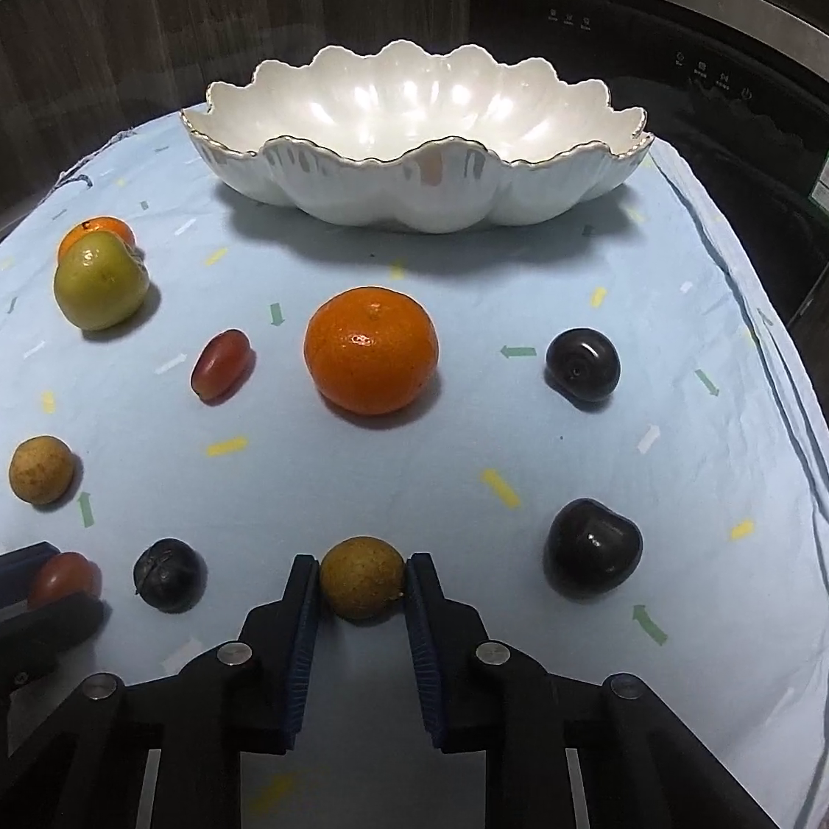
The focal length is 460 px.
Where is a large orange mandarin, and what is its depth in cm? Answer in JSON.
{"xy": [372, 349], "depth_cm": 13.6}
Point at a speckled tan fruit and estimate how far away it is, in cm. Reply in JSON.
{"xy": [40, 470], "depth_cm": 13.5}
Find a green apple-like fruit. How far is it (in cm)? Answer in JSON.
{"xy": [101, 288], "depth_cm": 17.0}
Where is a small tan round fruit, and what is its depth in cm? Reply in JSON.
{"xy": [361, 577], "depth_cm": 11.0}
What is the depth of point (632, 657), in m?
0.104
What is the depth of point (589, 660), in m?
0.107
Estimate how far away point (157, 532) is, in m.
0.140
